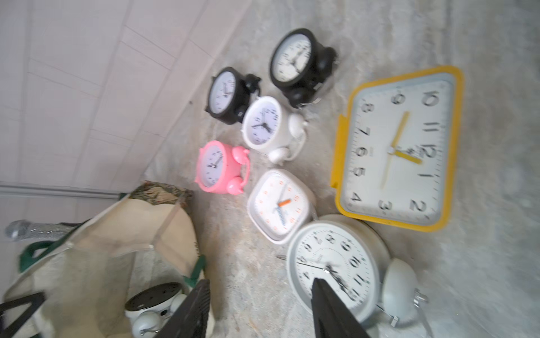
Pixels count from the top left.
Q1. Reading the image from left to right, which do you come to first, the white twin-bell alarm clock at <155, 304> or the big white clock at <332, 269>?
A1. the white twin-bell alarm clock

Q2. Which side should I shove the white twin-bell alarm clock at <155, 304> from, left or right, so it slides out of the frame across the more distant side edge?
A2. left

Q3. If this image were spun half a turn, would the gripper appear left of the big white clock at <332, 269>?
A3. no

